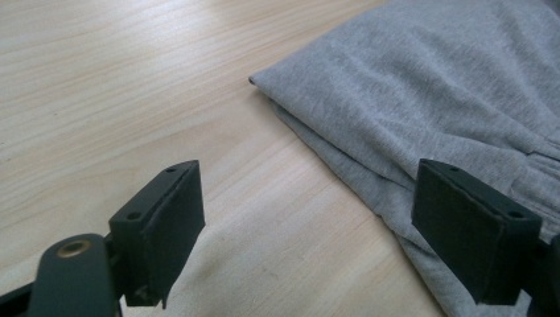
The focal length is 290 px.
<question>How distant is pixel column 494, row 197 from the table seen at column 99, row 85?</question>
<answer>7.4 in</answer>
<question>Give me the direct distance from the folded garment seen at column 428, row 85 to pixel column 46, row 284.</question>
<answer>Around 6.6 in.</answer>
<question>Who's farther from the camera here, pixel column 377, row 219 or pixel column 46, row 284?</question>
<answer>Probably pixel column 377, row 219.</answer>
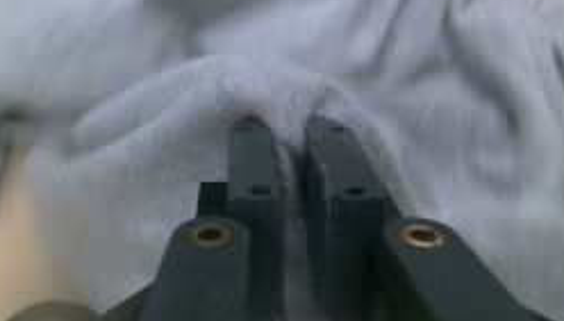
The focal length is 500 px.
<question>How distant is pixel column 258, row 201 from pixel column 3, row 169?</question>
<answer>7.3 in</answer>
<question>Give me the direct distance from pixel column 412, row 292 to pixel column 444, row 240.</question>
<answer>Around 0.5 in.</answer>
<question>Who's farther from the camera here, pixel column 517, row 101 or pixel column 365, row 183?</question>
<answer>Probably pixel column 517, row 101.</answer>
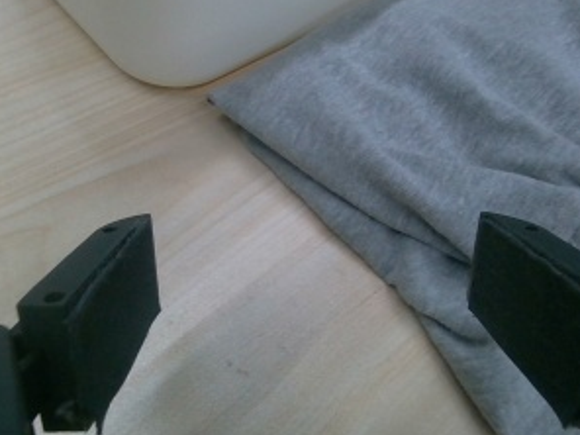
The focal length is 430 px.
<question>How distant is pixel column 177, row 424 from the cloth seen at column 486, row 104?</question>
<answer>5.8 in</answer>
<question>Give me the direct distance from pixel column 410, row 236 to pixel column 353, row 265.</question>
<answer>Around 0.9 in.</answer>
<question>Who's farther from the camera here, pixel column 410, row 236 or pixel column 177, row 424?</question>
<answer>Probably pixel column 410, row 236.</answer>
